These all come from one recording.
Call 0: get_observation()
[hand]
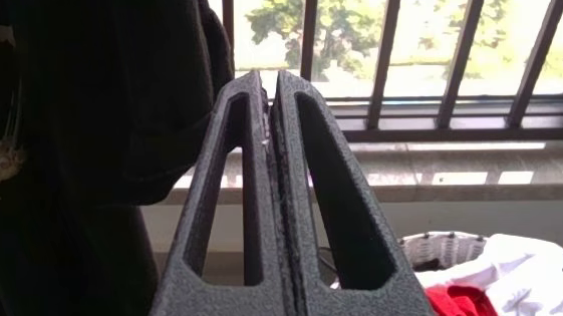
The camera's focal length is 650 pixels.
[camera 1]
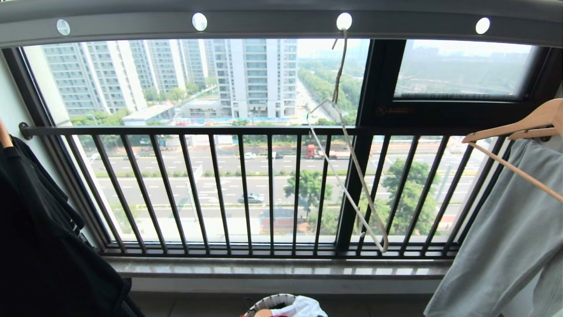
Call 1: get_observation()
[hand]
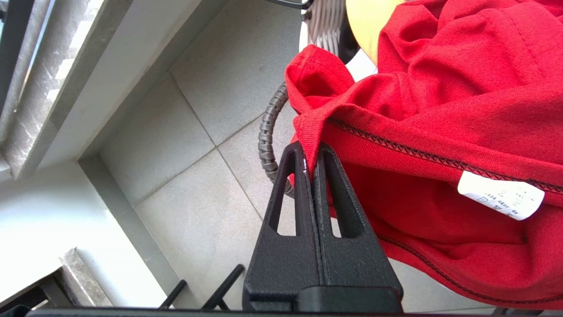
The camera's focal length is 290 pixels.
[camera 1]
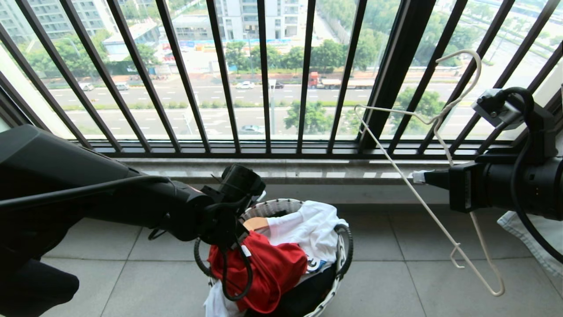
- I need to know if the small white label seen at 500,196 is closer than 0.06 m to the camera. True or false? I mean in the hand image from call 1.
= false
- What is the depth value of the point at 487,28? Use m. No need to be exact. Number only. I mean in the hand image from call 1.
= 0.14
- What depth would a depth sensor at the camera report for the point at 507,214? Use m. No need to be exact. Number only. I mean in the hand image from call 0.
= 1.25
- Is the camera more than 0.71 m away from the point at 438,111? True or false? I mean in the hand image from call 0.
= true
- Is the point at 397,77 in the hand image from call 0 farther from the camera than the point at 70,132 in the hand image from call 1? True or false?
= true
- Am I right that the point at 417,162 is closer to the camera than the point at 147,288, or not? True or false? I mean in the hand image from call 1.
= true
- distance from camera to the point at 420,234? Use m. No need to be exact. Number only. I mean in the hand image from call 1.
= 0.15
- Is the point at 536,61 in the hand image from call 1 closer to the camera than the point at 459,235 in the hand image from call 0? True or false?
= true
